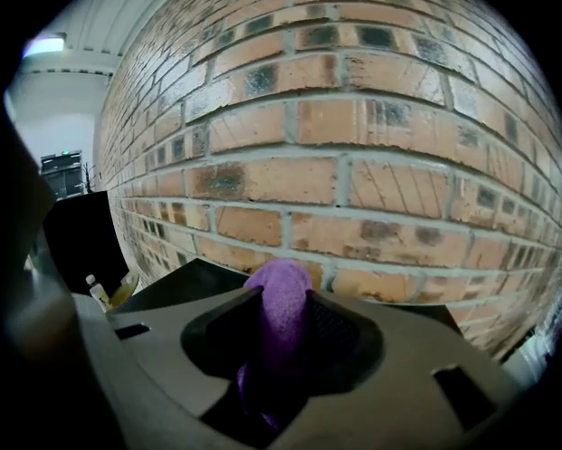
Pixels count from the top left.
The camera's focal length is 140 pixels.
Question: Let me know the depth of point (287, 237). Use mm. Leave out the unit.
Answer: 168

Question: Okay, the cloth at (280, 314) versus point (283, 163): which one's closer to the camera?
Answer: cloth at (280, 314)

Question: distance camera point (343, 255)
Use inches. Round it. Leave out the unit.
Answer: 6

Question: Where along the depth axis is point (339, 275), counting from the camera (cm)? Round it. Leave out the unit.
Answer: 16

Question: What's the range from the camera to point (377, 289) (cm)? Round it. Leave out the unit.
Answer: 15

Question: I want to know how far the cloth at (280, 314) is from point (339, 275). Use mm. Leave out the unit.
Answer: 100

